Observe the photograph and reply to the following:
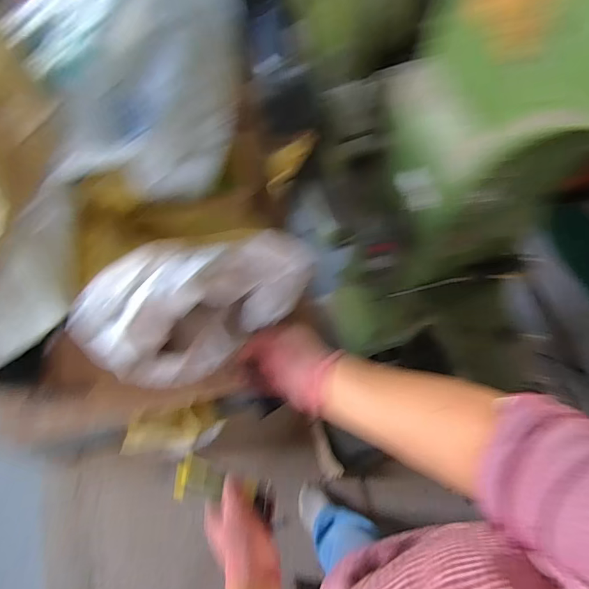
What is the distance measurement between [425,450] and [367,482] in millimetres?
1029

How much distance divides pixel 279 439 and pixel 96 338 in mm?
926

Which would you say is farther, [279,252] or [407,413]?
[279,252]

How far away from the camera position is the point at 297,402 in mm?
434

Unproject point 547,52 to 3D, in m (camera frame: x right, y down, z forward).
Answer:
(0.209, -0.200, 0.337)

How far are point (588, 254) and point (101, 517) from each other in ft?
5.08

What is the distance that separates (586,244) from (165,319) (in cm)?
111.8

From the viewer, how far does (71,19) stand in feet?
1.67

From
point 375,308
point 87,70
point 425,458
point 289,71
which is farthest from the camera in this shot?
point 289,71

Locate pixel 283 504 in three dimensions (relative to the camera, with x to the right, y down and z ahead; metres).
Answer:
(-0.032, 0.633, 1.232)

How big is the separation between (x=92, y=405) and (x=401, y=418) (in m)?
0.57

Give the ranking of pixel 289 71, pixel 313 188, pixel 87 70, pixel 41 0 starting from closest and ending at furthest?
1. pixel 87 70
2. pixel 41 0
3. pixel 313 188
4. pixel 289 71

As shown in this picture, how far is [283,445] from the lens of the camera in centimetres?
126.0

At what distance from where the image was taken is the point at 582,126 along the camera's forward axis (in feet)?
1.07

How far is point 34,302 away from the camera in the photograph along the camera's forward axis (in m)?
0.52

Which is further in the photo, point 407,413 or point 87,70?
point 87,70

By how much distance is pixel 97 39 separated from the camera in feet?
1.59

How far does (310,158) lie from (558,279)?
0.94 metres

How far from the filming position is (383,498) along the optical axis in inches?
48.85

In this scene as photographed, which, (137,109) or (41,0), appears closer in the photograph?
(137,109)

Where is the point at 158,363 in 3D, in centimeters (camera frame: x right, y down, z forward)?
(-15.6, 7.9, 46.8)

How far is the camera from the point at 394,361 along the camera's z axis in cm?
119.7

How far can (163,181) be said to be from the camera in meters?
0.53
